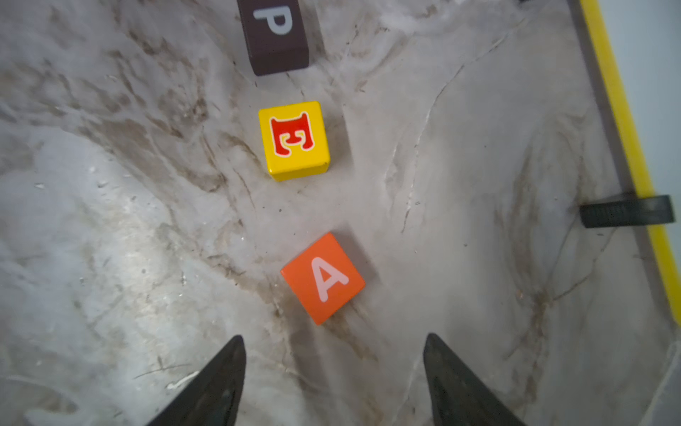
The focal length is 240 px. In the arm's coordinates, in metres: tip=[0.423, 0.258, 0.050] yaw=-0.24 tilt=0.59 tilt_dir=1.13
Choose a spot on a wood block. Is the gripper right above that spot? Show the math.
Wood block: pixel (270, 18)
Where the gripper would land: (329, 322)
Error right in the picture ≈ -0.032 m
Error up in the picture ≈ 0.139 m
Picture right, in the arm's axes = (cos(yaw), sin(yaw)) = (cos(-0.24), sin(-0.24)) = (0.971, -0.238)
Picture up, in the arm's axes = (-sin(yaw), cos(yaw)) = (0.238, 0.971)
Move = error right × picture right + error up × picture up = -0.032 × (0.971, -0.238) + 0.139 × (0.238, 0.971) = (0.002, 0.143) m
New position = tip + move = (0.423, 0.258) + (0.002, 0.143) = (0.425, 0.401) m
Length of the move = √(0.002² + 0.143²) = 0.143 m
Lined up (within 0.02 m)? 0.143 ≥ 0.02, so no
